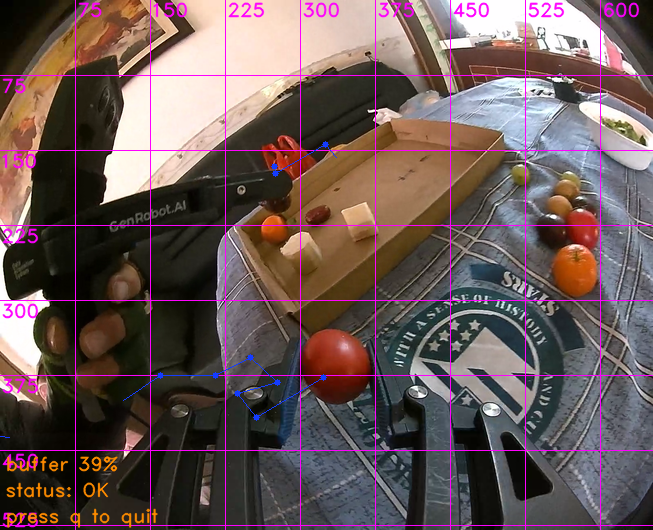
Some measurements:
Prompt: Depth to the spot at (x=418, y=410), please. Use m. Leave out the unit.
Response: 0.071

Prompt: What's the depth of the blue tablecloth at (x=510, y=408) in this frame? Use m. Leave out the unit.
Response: 0.104

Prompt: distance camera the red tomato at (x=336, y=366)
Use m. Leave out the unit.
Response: 0.097

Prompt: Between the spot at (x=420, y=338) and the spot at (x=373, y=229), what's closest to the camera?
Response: spot at (x=420, y=338)

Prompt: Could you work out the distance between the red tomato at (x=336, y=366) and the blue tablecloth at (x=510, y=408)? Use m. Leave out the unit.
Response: 0.108

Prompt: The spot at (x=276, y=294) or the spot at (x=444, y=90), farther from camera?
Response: spot at (x=444, y=90)

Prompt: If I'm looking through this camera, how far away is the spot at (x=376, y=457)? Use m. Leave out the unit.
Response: 0.120

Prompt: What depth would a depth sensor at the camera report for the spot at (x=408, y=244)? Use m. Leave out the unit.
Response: 0.197

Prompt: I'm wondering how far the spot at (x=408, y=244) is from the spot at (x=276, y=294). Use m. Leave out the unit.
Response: 0.113

